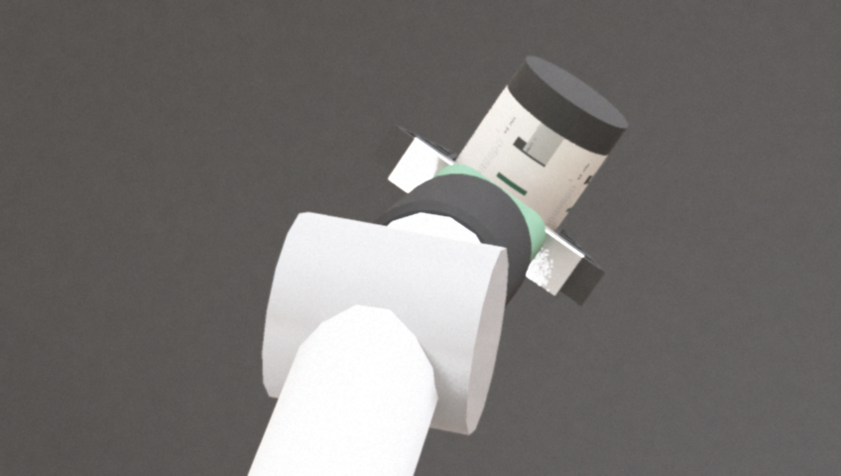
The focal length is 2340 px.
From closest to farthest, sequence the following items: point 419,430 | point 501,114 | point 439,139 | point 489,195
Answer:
point 419,430 → point 489,195 → point 501,114 → point 439,139

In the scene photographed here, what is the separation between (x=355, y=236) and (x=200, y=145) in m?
1.447

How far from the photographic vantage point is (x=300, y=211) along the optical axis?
2.184 metres

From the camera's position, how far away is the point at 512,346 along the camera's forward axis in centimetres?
209.0

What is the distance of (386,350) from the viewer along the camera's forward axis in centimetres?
77.1

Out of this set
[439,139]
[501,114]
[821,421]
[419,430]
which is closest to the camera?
[419,430]

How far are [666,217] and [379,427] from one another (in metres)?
1.444

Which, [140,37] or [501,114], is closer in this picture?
[501,114]

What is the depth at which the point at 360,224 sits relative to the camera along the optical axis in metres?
0.811

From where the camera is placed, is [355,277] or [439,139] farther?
[439,139]

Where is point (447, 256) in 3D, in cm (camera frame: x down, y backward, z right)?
(0.6, -79.5, 0.9)

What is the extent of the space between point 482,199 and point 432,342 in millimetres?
136

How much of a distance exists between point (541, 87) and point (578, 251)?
0.074 metres

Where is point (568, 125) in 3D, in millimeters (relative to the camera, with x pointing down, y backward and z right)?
(-49, -1012, 64)

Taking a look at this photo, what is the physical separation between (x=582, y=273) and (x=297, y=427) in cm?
28.6

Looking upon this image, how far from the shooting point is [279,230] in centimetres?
217.2

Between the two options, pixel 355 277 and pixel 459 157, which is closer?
pixel 355 277

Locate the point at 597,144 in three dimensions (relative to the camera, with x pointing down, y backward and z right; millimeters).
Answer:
(-41, -1021, 77)

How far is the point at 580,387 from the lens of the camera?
6.768ft

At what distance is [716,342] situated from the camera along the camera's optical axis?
6.846ft

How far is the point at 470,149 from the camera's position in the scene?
1037mm

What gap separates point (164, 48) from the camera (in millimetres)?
2307

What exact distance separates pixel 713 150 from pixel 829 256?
0.158m
